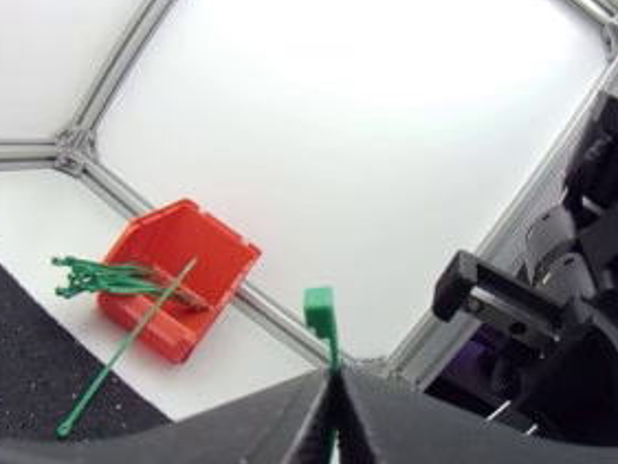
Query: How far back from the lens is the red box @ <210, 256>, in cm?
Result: 72.6
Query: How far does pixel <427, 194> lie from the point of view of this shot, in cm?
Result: 77.9
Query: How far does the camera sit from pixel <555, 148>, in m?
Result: 0.707
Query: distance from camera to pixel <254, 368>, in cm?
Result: 69.0
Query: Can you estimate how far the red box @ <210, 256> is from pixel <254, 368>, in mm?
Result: 176
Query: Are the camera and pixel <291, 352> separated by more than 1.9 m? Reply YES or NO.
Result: NO
